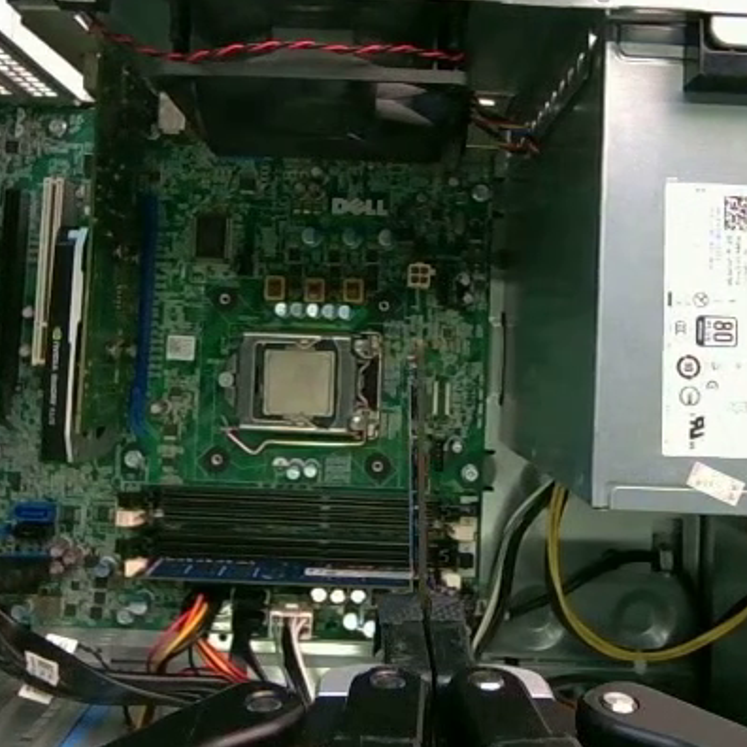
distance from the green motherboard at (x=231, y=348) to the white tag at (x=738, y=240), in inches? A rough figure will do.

9 inches

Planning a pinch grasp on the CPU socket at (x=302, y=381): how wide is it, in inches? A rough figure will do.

2 inches

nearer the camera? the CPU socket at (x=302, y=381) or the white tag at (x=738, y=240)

the white tag

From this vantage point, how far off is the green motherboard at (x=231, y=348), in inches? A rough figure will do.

14 inches

